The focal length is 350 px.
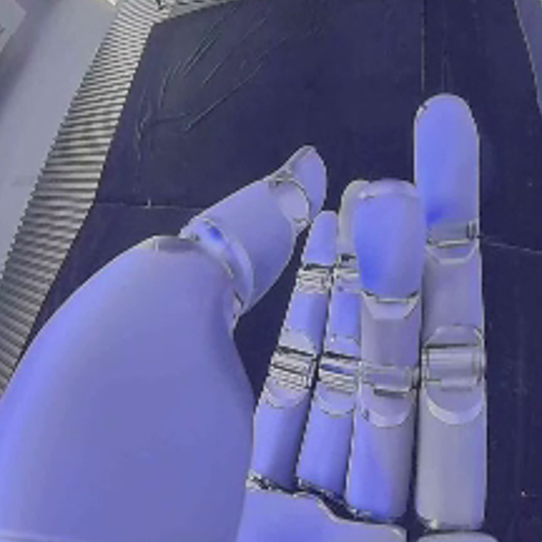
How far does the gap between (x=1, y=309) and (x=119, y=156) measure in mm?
671

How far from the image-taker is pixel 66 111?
1.324m

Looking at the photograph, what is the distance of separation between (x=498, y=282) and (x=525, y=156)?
273mm

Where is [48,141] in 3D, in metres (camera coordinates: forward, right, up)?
(1.282, -0.981, 0.482)

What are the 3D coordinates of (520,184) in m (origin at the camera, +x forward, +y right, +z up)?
(0.691, 0.594, 0.167)

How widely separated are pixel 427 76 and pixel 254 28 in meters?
0.587

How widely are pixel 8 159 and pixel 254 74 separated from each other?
121.8 cm

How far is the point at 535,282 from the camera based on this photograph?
637 millimetres

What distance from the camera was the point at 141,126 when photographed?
107.6cm

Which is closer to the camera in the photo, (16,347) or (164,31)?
(16,347)

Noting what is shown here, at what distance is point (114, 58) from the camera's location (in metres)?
1.324

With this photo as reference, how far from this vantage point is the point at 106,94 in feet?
4.078

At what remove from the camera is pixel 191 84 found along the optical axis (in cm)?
106.7

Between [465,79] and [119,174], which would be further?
[119,174]

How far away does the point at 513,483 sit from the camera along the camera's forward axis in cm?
52.8

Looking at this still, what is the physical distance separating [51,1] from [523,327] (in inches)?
100.84

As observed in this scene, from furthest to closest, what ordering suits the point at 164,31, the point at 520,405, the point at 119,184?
the point at 164,31, the point at 119,184, the point at 520,405

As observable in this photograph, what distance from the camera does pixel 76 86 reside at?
139.3cm

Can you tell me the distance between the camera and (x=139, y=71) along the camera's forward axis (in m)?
1.205

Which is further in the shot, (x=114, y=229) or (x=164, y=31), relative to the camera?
(x=164, y=31)

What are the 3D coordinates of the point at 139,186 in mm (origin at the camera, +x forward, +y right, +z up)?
(982, -400, 211)

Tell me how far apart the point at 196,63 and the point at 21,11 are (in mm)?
1306

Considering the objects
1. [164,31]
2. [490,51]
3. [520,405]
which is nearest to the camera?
[520,405]
